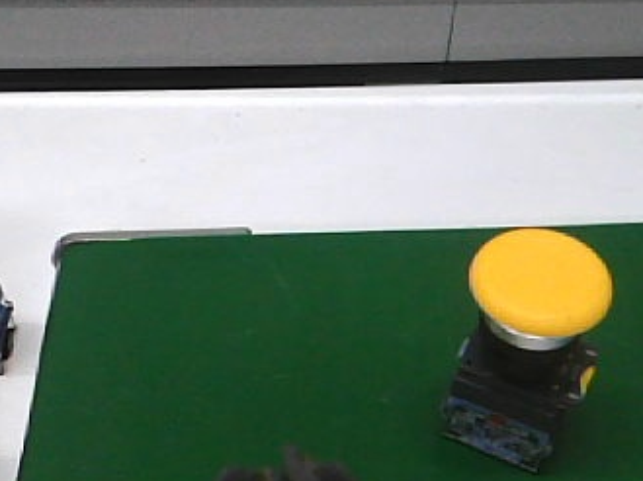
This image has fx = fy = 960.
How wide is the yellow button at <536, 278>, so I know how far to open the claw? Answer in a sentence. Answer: It measures about 39 millimeters.
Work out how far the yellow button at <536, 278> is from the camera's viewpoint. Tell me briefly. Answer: 272 millimeters or so.
